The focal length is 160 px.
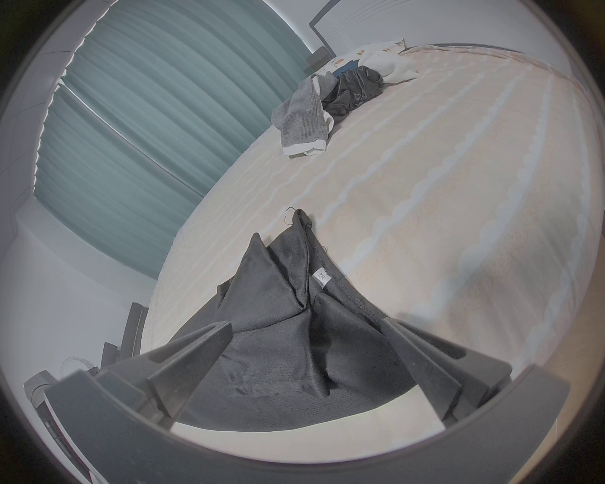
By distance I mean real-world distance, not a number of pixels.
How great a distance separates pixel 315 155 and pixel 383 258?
260 mm

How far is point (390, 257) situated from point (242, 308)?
6.83 inches

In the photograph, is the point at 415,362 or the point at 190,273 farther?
the point at 190,273

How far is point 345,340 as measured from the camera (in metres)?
0.10

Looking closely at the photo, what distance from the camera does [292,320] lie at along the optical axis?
0.14 m

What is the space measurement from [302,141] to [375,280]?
31.5 cm

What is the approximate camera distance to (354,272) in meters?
0.14

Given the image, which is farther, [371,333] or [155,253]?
[155,253]

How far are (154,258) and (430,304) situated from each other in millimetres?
2636

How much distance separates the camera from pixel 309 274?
0.16 meters

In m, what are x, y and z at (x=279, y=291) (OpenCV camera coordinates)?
(-0.023, 0.050, 0.163)

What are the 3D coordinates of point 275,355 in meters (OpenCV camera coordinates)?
(-0.024, 0.102, 0.129)

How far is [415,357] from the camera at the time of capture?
54 millimetres

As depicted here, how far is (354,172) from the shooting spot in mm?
206

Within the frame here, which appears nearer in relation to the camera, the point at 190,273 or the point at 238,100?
the point at 190,273

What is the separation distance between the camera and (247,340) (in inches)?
6.36

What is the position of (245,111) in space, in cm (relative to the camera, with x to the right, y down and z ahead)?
(-48.7, -113.5, 113.3)

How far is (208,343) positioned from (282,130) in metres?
0.41

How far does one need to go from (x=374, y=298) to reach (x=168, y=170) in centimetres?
186.7

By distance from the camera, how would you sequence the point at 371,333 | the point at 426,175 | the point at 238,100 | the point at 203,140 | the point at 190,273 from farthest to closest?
the point at 203,140 → the point at 238,100 → the point at 190,273 → the point at 426,175 → the point at 371,333

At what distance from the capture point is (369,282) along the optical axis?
0.417ft

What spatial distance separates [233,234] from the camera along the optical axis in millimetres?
356

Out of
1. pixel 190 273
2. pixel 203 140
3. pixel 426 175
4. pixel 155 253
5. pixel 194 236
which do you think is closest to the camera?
pixel 426 175
